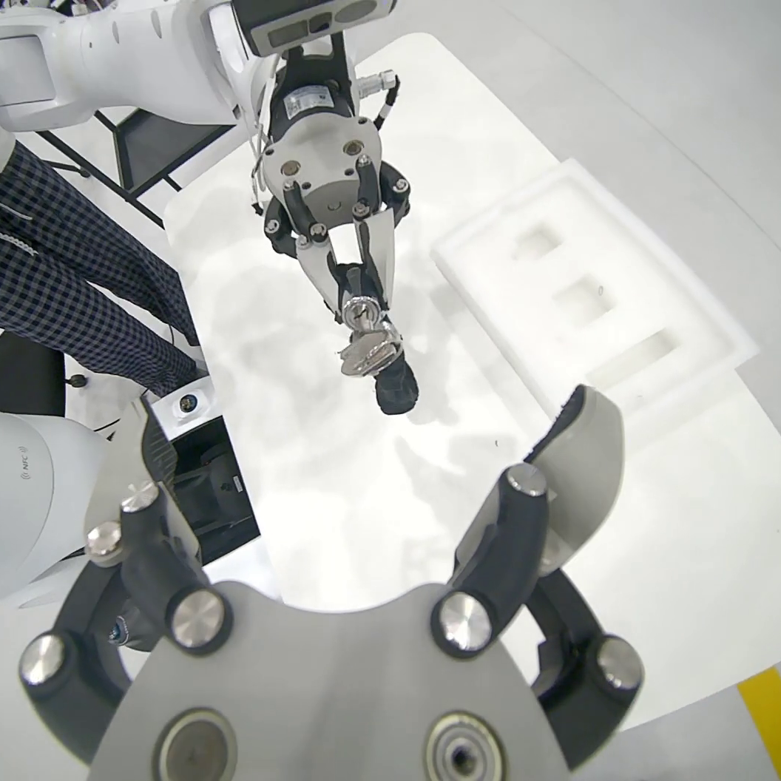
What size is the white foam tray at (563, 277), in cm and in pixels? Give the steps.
Real span ~ 30.6 cm
Edge pixels: (511, 195), (671, 407)
Span in pixels = sqrt((671 - 511)**2 + (407 - 195)**2) = 266 px
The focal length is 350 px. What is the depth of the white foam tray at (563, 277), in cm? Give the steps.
Depth = focal length * real span / span in pixels = 350 * 30.6 / 266 = 40.3 cm
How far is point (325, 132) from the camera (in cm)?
21.3
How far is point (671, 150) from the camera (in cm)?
96.4
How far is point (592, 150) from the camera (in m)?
1.043
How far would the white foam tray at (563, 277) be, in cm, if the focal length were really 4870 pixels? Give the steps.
Depth = focal length * real span / span in pixels = 4870 * 30.6 / 266 = 560.2 cm
